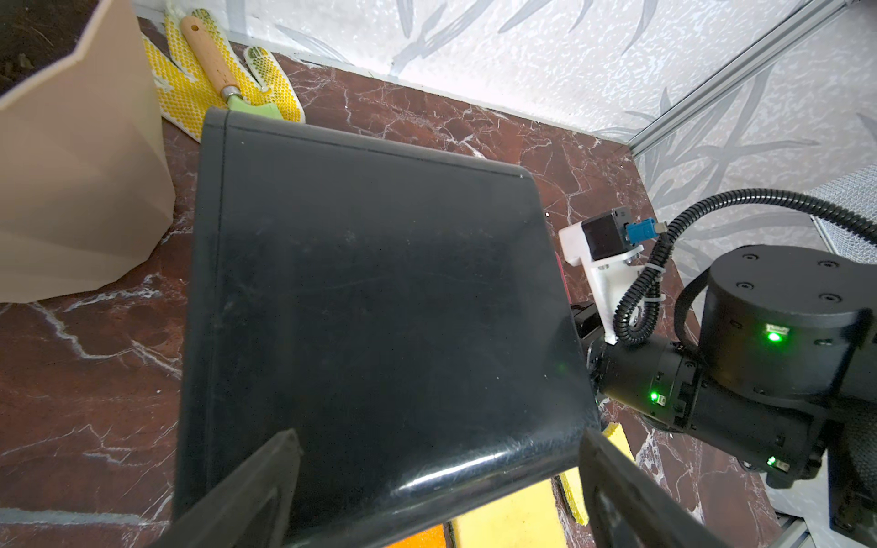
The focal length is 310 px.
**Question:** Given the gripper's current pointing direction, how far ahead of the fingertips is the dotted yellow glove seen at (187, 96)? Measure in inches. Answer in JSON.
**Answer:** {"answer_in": 11.2}

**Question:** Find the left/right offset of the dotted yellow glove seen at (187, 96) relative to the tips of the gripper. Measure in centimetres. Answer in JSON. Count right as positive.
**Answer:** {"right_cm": -24.7}

